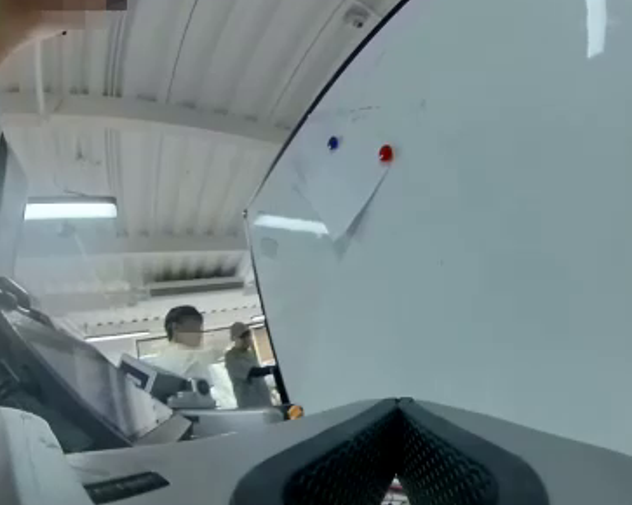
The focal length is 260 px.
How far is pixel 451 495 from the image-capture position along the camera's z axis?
59mm

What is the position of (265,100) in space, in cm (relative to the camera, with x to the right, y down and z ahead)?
(-42.1, -111.5, 188.7)

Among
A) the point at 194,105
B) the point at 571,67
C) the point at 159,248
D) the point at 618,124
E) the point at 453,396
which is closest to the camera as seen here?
the point at 618,124

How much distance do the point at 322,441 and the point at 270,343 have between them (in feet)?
2.753

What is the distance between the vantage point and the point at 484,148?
300mm

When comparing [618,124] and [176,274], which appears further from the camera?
[176,274]

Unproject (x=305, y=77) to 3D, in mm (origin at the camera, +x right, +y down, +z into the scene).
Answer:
(-138, -1247, 1763)

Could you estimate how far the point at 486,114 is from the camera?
0.971 feet

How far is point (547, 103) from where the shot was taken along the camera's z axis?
0.223 metres

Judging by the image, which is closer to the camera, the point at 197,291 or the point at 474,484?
the point at 474,484

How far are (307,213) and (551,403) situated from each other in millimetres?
623

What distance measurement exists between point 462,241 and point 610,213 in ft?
0.645

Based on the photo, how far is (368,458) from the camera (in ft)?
0.268

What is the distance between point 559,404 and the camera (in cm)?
20.1

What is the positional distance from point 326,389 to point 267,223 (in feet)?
1.721

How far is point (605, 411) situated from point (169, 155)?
8.911ft

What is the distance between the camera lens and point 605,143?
16.9 cm

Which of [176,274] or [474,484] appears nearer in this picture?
[474,484]

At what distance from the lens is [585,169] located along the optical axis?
19.1cm

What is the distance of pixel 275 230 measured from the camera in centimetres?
81.4

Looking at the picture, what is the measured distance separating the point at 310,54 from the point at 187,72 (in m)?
0.807

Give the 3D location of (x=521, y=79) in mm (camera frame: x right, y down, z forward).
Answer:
(259, -249, 250)

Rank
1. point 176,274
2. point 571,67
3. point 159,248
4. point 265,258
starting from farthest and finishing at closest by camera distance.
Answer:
point 176,274 > point 159,248 > point 265,258 > point 571,67
